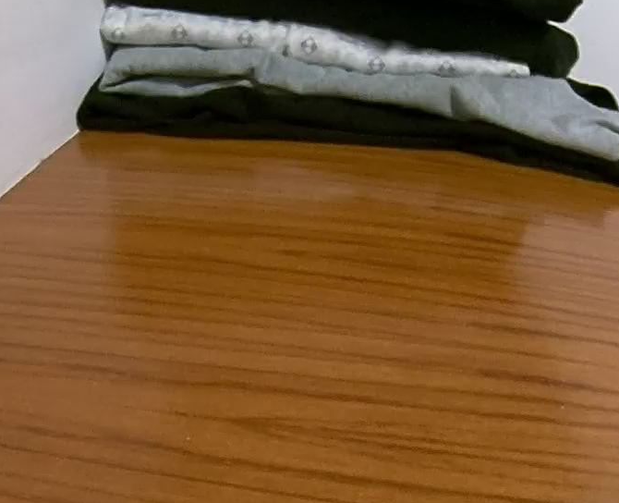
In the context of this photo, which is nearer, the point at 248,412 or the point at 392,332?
the point at 248,412

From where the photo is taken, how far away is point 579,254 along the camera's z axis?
0.308 m

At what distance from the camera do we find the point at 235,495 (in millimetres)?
162

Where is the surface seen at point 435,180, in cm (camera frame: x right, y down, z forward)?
(6.8, -3.9, 37.1)

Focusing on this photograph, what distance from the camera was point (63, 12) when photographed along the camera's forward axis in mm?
387

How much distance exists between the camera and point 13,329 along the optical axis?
22.0cm

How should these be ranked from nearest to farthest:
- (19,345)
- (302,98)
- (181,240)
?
(19,345) < (181,240) < (302,98)

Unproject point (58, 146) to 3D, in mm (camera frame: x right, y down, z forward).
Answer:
(-145, -66, 393)

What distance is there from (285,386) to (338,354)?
25mm

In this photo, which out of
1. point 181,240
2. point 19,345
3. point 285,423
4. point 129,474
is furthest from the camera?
point 181,240

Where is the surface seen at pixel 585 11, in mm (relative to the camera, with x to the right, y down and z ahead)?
(296, -266, 676)

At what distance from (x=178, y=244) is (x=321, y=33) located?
0.217 m

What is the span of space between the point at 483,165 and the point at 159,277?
0.227 meters

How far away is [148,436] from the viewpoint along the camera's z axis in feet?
0.586

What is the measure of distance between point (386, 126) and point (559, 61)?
0.141m

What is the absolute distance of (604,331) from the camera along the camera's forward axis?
248 millimetres

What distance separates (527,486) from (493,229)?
0.547 ft

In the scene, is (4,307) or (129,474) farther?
(4,307)

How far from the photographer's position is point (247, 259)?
0.896 feet

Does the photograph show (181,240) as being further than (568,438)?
Yes

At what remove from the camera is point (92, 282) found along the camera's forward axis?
25.2cm

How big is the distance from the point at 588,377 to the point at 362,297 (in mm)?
86

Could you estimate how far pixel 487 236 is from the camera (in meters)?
0.312
